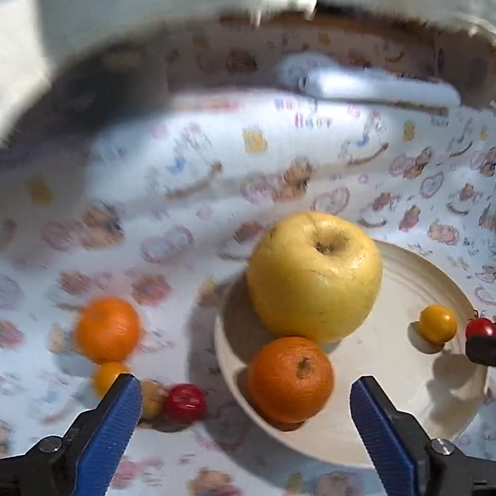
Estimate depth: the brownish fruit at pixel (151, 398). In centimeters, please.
18.7 cm

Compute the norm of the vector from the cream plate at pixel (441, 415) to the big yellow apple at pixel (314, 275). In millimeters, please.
126 mm

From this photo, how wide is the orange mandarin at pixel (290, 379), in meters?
0.051 m

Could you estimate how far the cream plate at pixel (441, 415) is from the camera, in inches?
6.7 in

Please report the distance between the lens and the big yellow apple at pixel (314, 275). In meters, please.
0.176 m

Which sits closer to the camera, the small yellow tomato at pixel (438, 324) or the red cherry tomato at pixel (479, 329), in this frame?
the red cherry tomato

